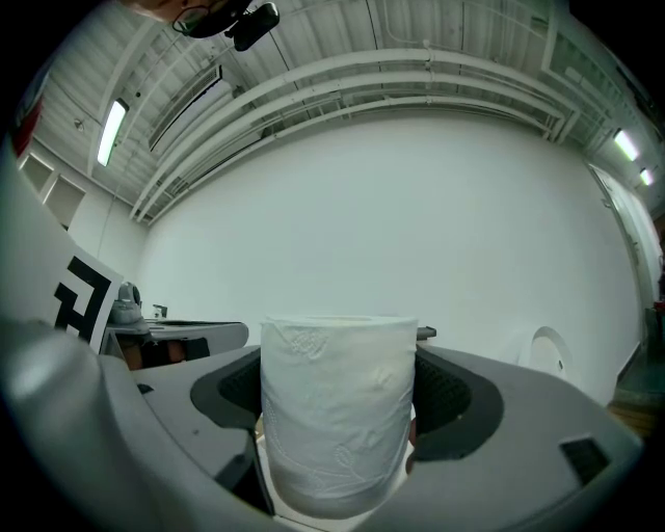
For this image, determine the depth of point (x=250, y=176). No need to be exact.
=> Approximately 114 cm.
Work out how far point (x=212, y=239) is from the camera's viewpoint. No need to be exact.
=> Depth: 103 cm.
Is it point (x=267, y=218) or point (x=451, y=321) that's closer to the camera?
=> I'd say point (x=451, y=321).
